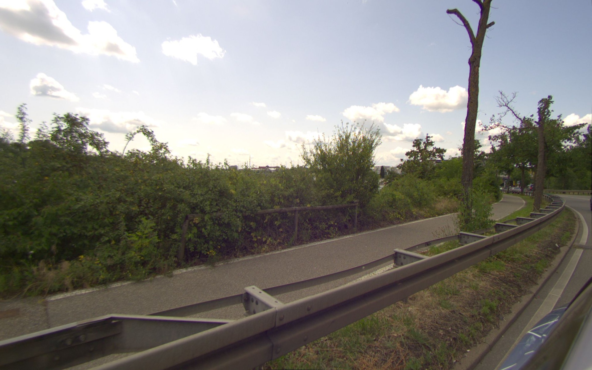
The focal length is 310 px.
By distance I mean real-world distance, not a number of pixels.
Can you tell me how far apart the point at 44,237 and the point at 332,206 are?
5374mm

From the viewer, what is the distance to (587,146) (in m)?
47.1

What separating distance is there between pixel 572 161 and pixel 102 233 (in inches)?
2939

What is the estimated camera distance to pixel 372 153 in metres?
9.43

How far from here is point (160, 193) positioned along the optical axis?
15.2 ft

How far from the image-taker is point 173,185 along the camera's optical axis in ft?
15.9

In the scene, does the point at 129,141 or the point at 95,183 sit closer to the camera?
the point at 95,183

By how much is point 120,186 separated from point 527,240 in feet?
26.8

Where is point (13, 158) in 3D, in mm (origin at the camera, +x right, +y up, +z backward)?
(-3861, 300, -4235)

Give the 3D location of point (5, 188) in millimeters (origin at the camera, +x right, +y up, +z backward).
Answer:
(-3830, -85, -4084)

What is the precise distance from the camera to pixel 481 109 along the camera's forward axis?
19.1 ft

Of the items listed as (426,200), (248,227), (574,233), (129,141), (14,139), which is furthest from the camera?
(426,200)

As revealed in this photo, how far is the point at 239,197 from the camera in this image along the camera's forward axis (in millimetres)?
5323

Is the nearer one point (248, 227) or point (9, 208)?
point (9, 208)

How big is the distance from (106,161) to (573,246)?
413 inches

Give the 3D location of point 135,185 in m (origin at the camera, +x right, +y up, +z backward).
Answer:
(-2.42, -0.06, -4.73)

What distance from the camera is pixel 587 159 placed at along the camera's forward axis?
1889 inches

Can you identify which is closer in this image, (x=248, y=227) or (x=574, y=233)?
(x=248, y=227)

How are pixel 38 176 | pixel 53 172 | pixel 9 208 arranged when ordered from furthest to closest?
pixel 53 172
pixel 38 176
pixel 9 208

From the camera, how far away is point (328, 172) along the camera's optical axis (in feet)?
27.2

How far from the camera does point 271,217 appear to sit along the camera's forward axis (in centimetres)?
674

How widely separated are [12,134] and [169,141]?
8.46 feet

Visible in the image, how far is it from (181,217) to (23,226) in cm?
179
